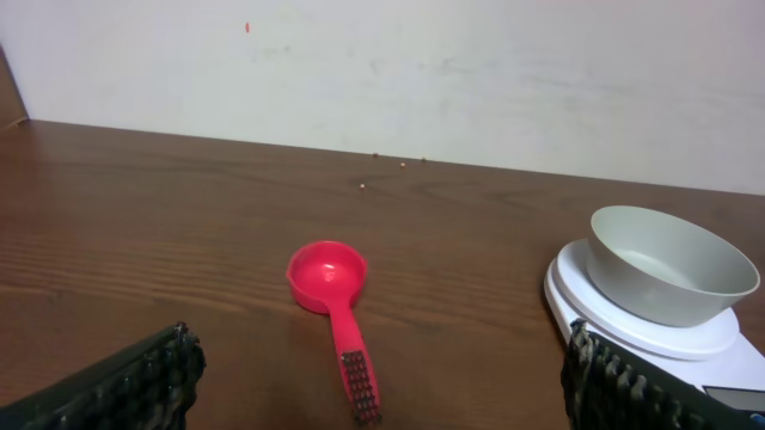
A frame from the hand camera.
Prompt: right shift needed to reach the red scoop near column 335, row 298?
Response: no

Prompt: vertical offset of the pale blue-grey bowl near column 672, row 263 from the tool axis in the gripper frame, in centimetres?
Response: down by 12.3 centimetres

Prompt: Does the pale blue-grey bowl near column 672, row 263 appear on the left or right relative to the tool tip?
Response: right

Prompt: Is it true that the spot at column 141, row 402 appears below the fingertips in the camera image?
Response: yes

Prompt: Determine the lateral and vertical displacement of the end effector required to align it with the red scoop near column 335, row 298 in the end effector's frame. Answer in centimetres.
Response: left by 3.9 centimetres, down by 11.8 centimetres

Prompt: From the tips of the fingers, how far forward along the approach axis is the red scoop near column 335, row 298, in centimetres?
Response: 17.1 centimetres

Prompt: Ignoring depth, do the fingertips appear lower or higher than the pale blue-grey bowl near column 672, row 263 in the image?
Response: lower

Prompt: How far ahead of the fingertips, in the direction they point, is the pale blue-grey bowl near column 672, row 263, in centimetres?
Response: 22.8 centimetres

